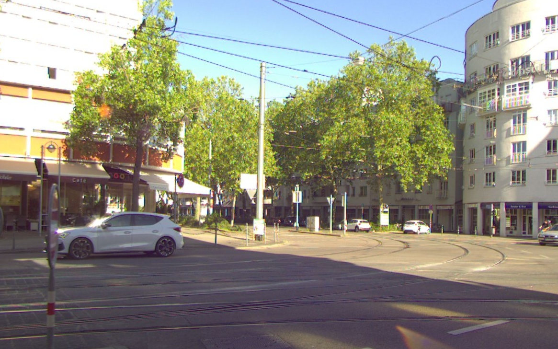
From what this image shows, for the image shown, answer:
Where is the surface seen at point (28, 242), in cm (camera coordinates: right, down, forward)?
(-980, 253, 1768)

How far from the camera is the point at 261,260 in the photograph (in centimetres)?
1369

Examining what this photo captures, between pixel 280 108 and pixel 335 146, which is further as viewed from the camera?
pixel 280 108

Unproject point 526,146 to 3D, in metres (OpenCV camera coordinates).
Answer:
(24.46, -2.57, 49.15)

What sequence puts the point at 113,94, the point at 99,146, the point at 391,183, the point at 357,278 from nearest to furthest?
the point at 357,278 → the point at 113,94 → the point at 99,146 → the point at 391,183

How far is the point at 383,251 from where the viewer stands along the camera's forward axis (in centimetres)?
1905

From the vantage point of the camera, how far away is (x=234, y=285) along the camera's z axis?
8.81 m

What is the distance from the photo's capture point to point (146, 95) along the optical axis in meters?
21.8

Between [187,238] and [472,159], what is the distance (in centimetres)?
4599

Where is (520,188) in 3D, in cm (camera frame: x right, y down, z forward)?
(2406, 145, 4911)

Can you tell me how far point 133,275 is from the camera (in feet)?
31.0

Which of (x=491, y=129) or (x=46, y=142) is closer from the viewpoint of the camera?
(x=46, y=142)

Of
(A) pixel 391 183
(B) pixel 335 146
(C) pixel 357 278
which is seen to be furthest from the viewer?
(A) pixel 391 183

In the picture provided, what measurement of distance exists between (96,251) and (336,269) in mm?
7252

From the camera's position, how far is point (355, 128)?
56.4 meters

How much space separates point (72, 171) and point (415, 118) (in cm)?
4287

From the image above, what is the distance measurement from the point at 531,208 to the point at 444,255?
1413 inches

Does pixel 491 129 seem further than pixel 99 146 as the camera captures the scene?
Yes

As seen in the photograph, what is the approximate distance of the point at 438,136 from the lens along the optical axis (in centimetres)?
5320

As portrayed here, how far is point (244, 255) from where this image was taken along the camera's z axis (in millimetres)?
15202

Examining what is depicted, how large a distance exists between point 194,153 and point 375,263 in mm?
37580

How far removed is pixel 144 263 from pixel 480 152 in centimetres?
4857

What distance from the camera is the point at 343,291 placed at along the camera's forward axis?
857cm
